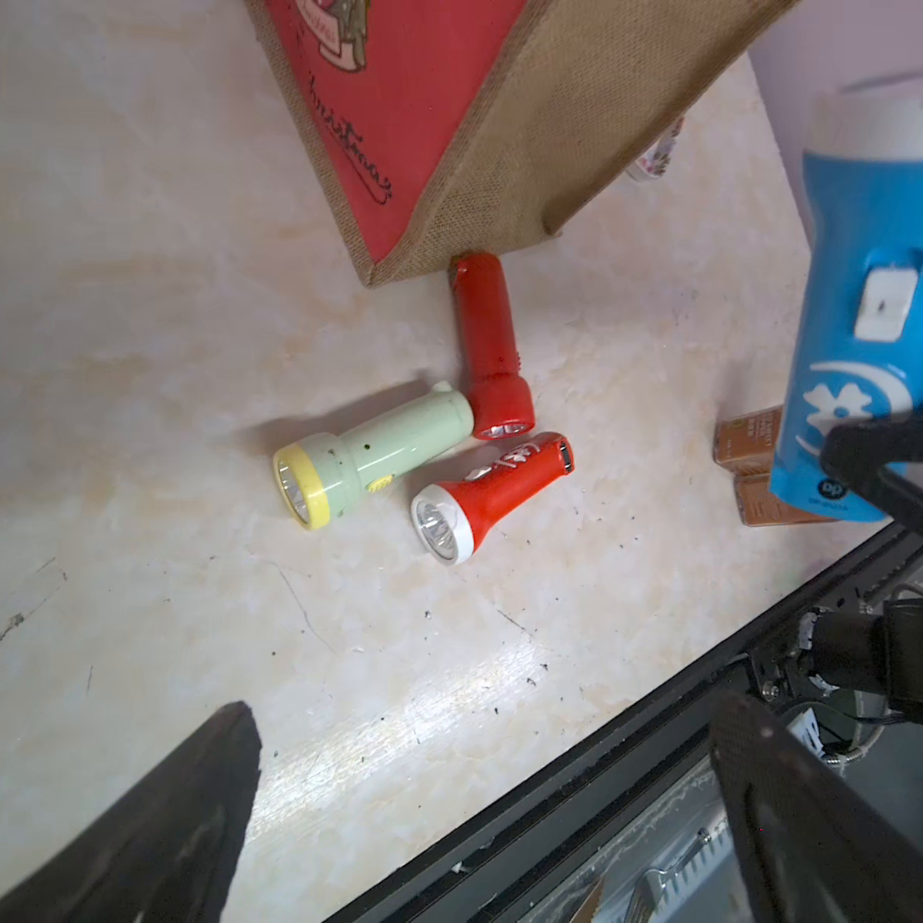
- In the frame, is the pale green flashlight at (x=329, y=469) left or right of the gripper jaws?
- left
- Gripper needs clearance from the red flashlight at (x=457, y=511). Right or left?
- right
